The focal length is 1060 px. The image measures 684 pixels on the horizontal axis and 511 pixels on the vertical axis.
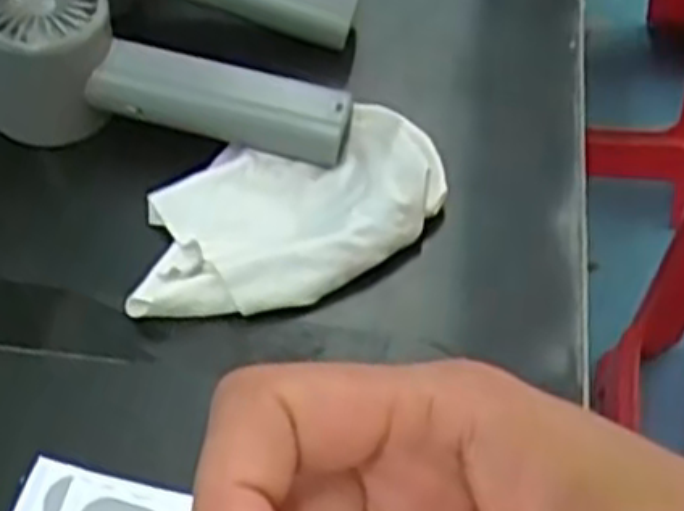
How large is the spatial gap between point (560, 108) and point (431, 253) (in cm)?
10.4

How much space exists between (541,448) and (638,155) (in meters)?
1.160

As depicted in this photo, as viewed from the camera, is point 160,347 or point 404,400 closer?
point 404,400

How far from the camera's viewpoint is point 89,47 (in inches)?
16.95

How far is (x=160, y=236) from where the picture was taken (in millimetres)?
423

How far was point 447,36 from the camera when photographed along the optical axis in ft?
1.659

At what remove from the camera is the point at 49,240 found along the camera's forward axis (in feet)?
1.386

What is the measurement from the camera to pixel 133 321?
394 millimetres

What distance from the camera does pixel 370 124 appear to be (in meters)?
0.451

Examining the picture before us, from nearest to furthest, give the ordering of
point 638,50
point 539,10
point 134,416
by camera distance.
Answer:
point 134,416
point 539,10
point 638,50

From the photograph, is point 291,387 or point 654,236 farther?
point 654,236

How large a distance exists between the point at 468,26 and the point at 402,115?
0.093 m

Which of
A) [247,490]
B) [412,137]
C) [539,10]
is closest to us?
[247,490]

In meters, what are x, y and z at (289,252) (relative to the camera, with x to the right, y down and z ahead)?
(-0.020, -0.001, 0.396)

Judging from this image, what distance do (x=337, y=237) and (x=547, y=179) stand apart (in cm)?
10.1

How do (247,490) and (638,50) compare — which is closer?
(247,490)

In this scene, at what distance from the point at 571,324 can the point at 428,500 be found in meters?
0.221

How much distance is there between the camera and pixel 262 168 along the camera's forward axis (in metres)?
0.434

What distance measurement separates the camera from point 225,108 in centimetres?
43.5

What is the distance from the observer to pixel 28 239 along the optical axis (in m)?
0.420

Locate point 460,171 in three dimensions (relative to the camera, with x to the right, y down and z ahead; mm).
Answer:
(49, -35, 440)

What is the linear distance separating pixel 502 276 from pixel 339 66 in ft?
0.456

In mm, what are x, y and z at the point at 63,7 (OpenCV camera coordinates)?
(-116, -103, 429)
